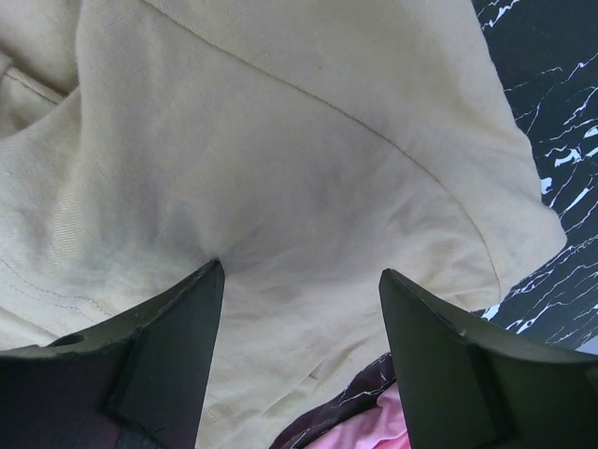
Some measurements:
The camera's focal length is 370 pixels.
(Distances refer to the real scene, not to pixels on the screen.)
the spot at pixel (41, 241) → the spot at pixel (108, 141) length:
4 cm
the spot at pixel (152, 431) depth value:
8 cm
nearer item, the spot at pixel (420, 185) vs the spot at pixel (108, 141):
the spot at pixel (108, 141)
